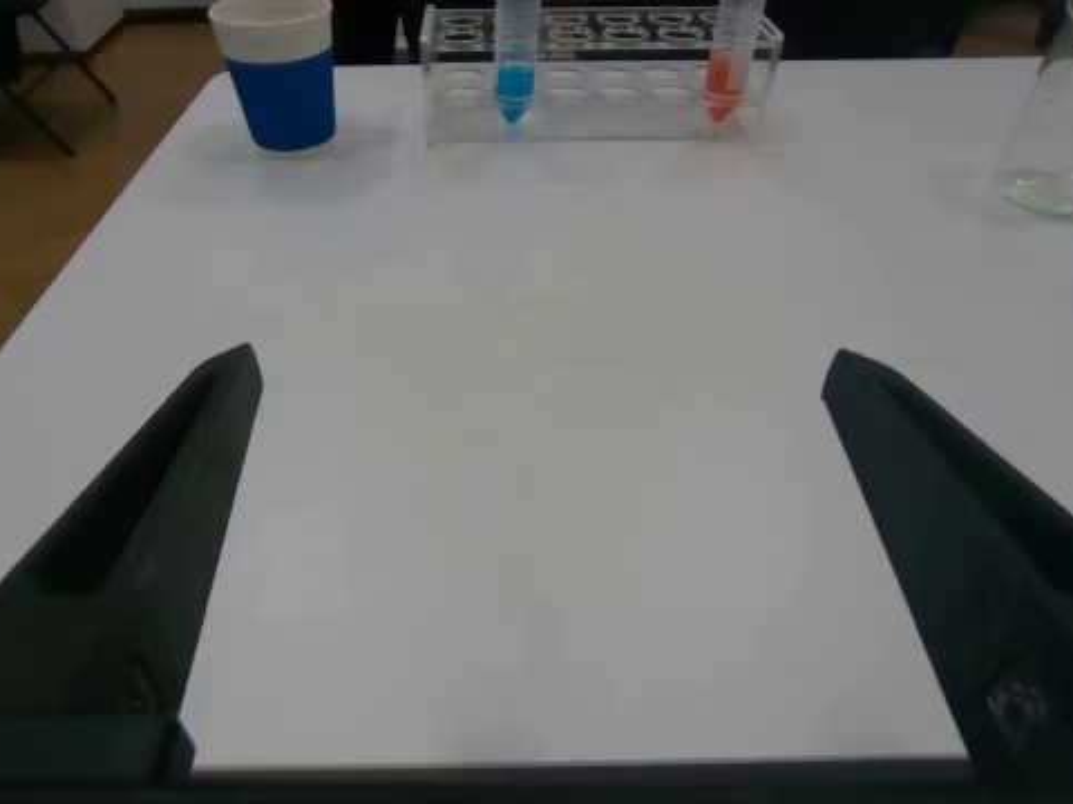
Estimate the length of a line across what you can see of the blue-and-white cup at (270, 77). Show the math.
True size: about 6.2 cm
Opposite edges: (233, 79), (332, 75)
Size in pixels = sqrt((332 - 233)^2 + (79 - 75)^2) = 99 px
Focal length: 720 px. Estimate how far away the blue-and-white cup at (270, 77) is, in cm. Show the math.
Depth = focal length * true size / size in pixels = 720 * 6.2 / 99 = 45.1 cm
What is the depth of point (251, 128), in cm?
49.5
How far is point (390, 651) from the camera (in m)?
0.242
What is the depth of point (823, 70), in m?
0.610
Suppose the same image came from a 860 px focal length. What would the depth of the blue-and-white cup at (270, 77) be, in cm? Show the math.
Depth = focal length * true size / size in pixels = 860 * 6.2 / 99 = 53.9 cm
